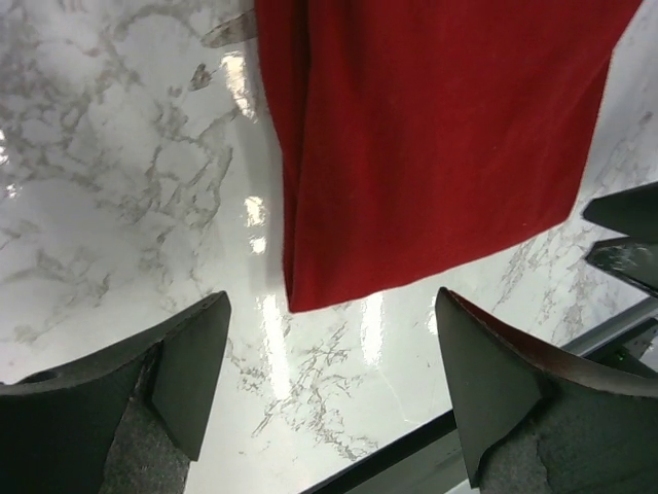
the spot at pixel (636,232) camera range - 247 mm
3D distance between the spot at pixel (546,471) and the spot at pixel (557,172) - 188 mm
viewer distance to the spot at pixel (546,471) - 72 mm
